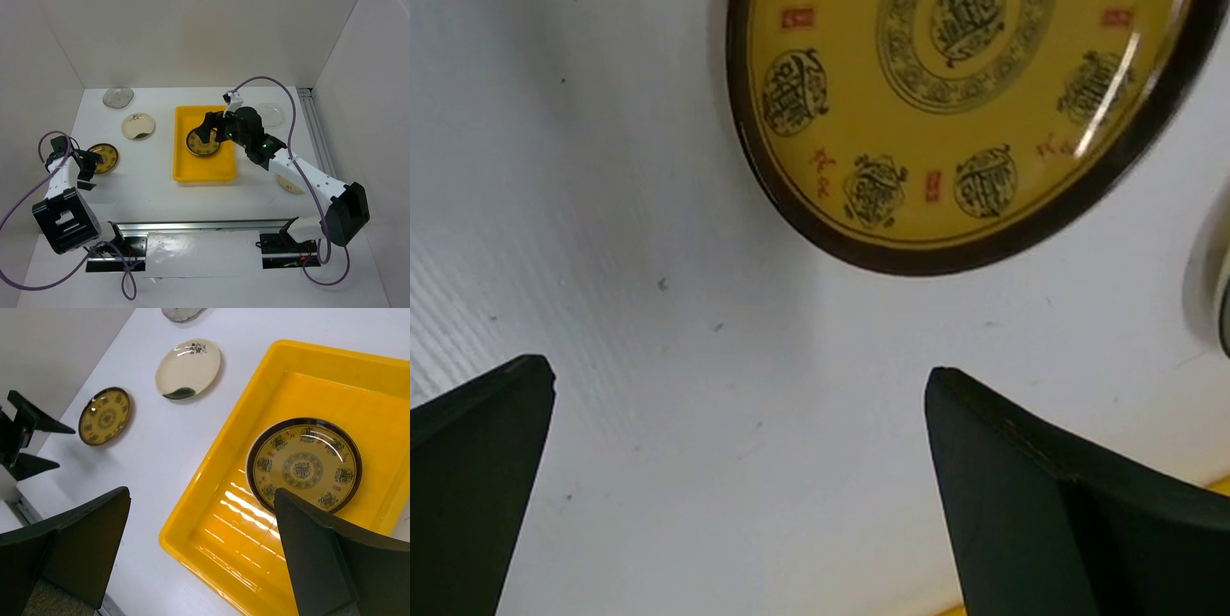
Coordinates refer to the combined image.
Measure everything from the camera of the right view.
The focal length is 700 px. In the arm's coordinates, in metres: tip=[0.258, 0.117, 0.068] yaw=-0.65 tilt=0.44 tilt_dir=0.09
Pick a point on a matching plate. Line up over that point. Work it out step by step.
Matching plate: at (975, 45)
Spot straight below the gripper: (667, 232)
Offset right in the picture ≈ 0.091 m
Offset up in the picture ≈ 0.048 m
Picture right, in the arm's axes = (cos(yaw), sin(yaw)) = (cos(-0.65), sin(-0.65)) = (0.796, -0.605)
Picture up, in the arm's axes = (-sin(yaw), cos(yaw)) = (0.605, 0.796)
Move = offset right × picture right + offset up × picture up = 0.091 × (0.796, -0.605) + 0.048 × (0.605, 0.796) = (0.101, -0.017) m
New position = tip + move = (0.258, 0.117) + (0.101, -0.017) = (0.359, 0.100) m
Length of the move = √(0.101² + (-0.017)²) = 0.102 m
Lined up already (within 0.02 m)? 0.102 ≥ 0.02, so no
